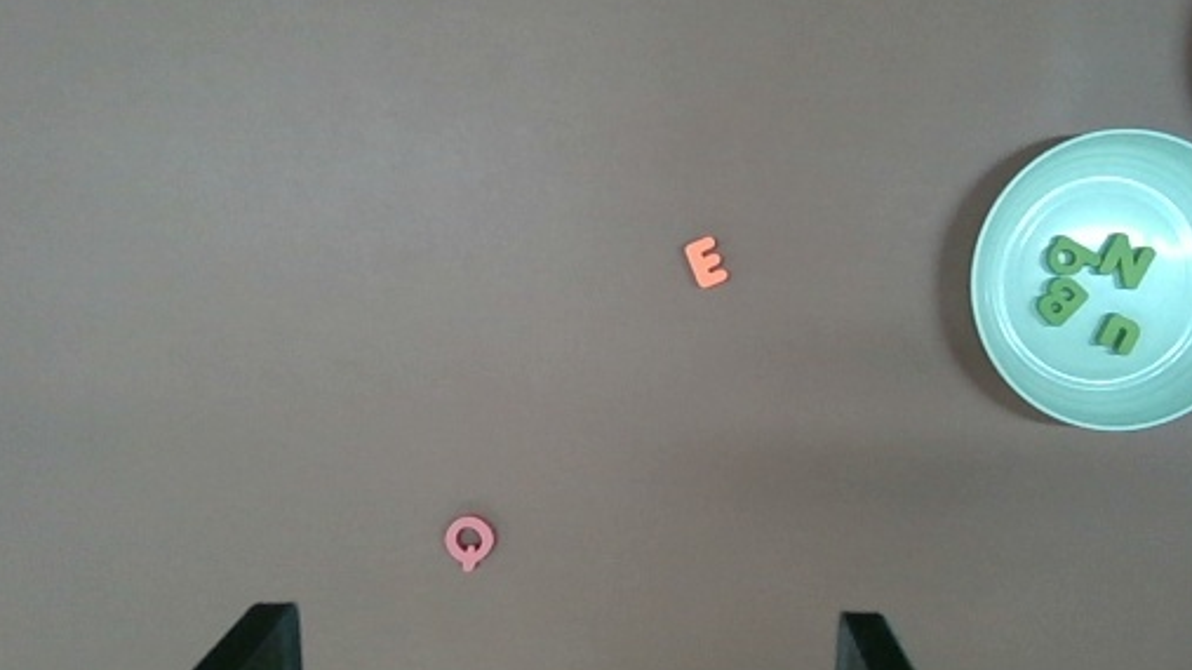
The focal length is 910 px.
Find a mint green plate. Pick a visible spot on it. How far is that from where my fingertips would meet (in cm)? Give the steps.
Where the fingertips would meet: pixel (570, 655), depth ≈ 16.4 cm
Mint green plate: pixel (1155, 189), depth ≈ 61.1 cm
Ahead = object depth − fingertip depth = 61.1 − 16.4 = 44.7 cm
Right of the fingertips ≈ 36.6 cm
Down from the fingertips ≈ -14.5 cm
Total distance = √(ahead² + right² + down²) = √(44.7² + 36.6² + (-14.5)²) = 59.6 cm
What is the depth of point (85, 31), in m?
0.612
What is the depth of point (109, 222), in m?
0.621
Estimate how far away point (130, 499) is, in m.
0.634
